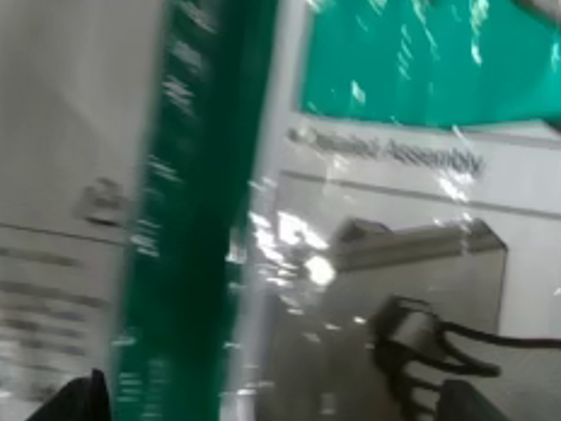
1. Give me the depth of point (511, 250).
~103 millimetres
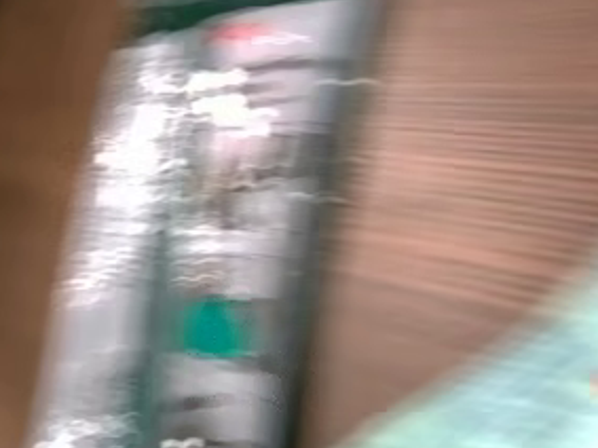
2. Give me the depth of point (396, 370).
~214 millimetres
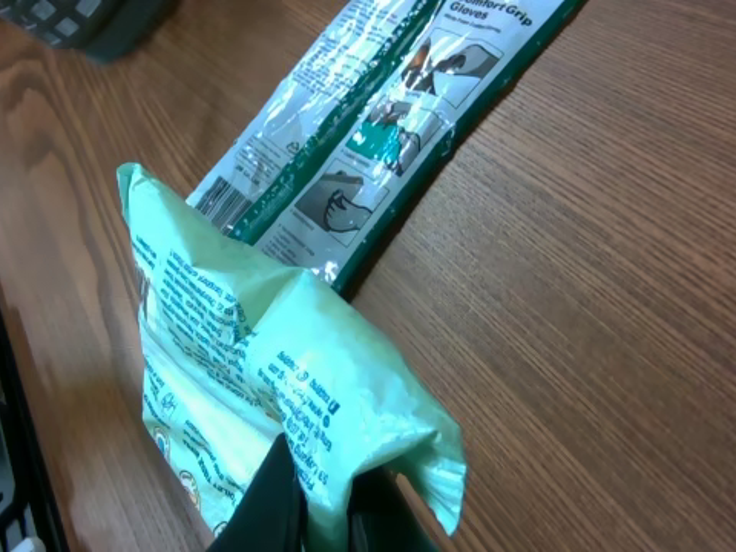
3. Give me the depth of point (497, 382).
~232 millimetres
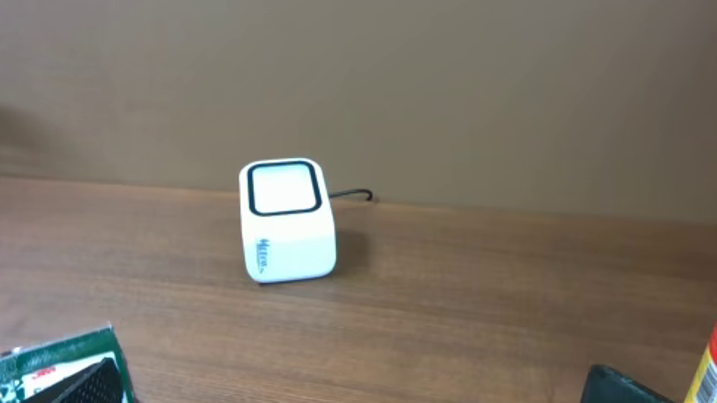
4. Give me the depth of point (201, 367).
~361 millimetres
